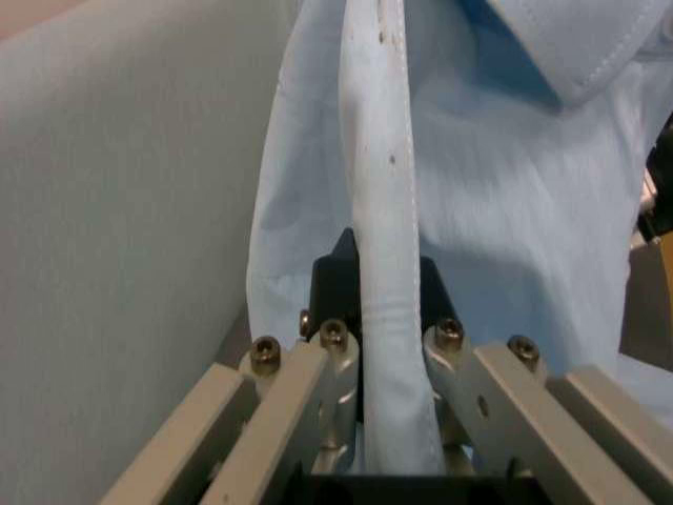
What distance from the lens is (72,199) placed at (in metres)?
0.329

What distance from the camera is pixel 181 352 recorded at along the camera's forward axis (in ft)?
1.606

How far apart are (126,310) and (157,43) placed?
0.243 m

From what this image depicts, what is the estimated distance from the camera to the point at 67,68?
33.0 centimetres

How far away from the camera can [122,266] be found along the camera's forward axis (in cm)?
38.8

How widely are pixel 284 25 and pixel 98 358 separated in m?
0.507

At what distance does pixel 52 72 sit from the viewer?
1.051ft

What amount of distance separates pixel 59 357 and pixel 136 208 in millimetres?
139

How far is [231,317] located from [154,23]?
349mm

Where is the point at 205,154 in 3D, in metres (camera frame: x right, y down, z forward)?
(-0.186, -0.109, 0.495)

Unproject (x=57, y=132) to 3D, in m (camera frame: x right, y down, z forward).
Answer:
(-0.256, -0.085, 0.313)

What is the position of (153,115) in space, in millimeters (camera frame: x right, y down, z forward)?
(-217, -125, 407)

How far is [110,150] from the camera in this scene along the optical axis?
0.362m

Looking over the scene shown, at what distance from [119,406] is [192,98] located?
30.8 cm

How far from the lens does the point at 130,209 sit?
391 millimetres

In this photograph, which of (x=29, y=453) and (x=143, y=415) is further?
(x=143, y=415)

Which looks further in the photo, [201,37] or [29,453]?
[201,37]

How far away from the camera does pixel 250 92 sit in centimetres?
57.5

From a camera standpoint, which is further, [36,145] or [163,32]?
[163,32]

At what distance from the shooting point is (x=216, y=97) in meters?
0.504

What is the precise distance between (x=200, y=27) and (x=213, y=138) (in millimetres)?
112
